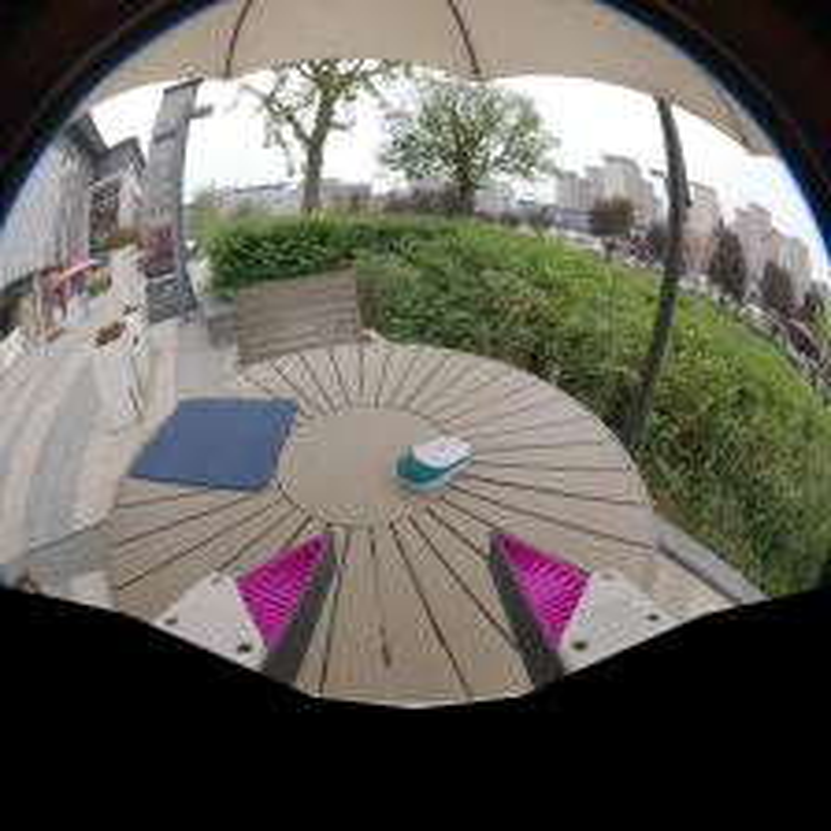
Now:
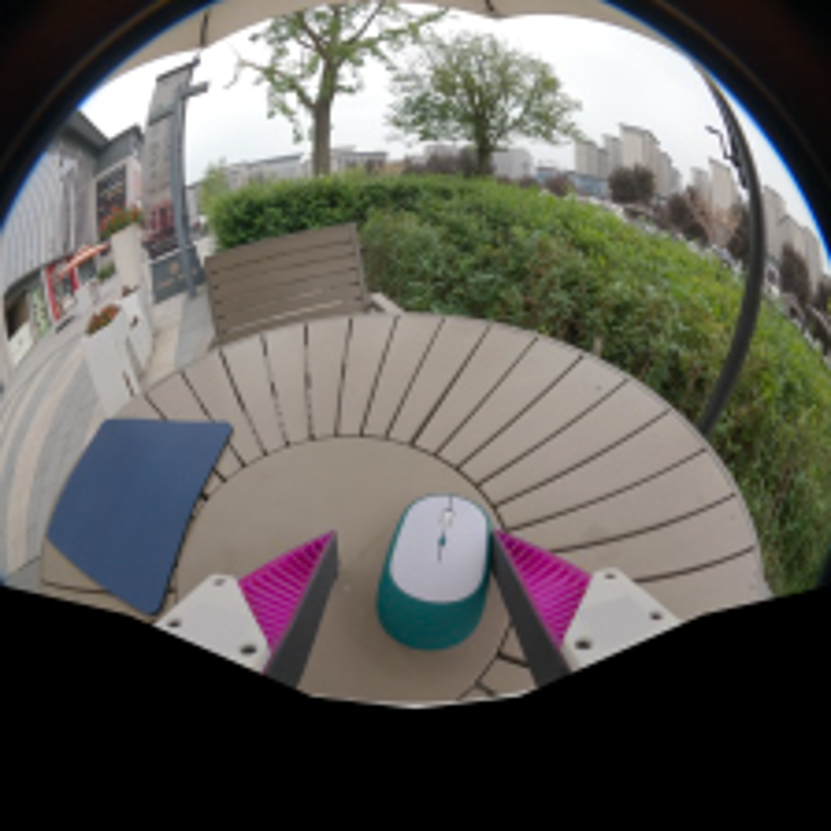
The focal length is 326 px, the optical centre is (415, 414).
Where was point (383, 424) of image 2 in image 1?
[388, 401]
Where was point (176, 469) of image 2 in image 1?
[263, 423]
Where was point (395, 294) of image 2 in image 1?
[378, 329]
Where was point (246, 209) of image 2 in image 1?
[244, 242]
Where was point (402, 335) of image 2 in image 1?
[395, 356]
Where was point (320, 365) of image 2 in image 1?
[346, 372]
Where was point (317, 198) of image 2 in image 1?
[309, 236]
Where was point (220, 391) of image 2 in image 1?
[280, 385]
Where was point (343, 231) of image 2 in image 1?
[343, 278]
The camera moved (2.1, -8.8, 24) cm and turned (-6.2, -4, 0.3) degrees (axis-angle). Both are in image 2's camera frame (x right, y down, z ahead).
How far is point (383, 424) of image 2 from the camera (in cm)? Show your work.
Same point in image 1: (388, 401)
Lens distortion: small
With the camera's turn undone = (388, 401) rotated by (6.2, 4, -0.3) degrees = (411, 366)
Disparity in y = 366 - 424 = -58 px
Pixels from centre = 366 - 414 = -48 px
Depth = (focal length * move down - pixels from centre * move ahead) / disparity = (326 * (-8.8) - (-48) * 24) / (-58) = (-2868.8 - (-1152)) / (-58) = -1716.8 / (-58) = 29.6 cm
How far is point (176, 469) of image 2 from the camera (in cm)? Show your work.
Same point in image 1: (263, 423)
Lens distortion: too large to triangulate
Depth by eye: about 23.9 cm
